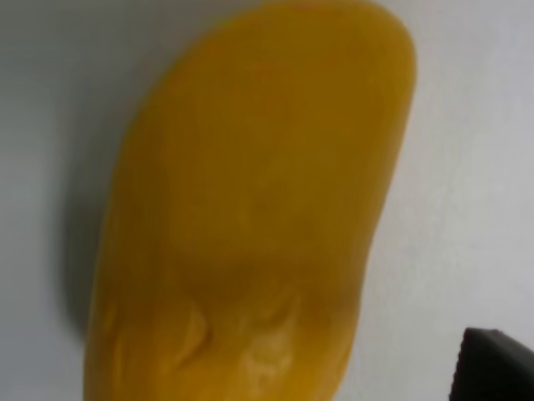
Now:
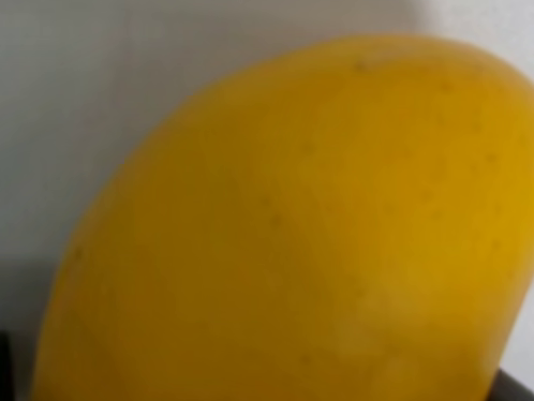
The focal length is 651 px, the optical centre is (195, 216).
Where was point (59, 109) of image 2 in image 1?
[119, 71]
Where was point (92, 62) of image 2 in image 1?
[142, 39]
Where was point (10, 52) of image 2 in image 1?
[89, 33]
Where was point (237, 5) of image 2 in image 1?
[234, 1]
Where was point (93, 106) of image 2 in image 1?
[142, 68]
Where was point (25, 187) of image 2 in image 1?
[95, 124]
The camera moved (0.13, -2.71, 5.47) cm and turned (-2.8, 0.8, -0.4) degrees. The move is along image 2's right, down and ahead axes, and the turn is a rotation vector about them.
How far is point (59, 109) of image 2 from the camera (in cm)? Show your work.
Match in image 1: (119, 71)
Lens distortion: small
Without the rotation = (119, 71) rotated by (2.8, -0.8, 0.4) degrees = (110, 36)
Shift in y = 36 − 109 = -73 px
Pixels from centre = 36 − 216 = -180 px
Depth = (focal length × move down − pixels from centre × move ahead) ÷ shift = (651 × (-2.71) − (-180) × 5.47) ÷ (-73) = (-1764.21 − (-984.6)) ÷ (-73) = -779.61 ÷ (-73) = 10.7 cm
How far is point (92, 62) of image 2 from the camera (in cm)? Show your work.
Match in image 1: (142, 39)
Lens distortion: small
Without the rotation = (142, 39) rotated by (2.8, -0.8, 0.4) degrees = (133, 4)
Shift in y = 4 − 62 = -58 px
Pixels from centre = 4 − 216 = -212 px
Depth = (focal length × move down − pixels from centre × move ahead) ÷ shift = (651 × (-2.71) − (-212) × 5.47) ÷ (-58) = (-1764.21 − (-1159.64)) ÷ (-58) = -604.57 ÷ (-58) = 10.4 cm
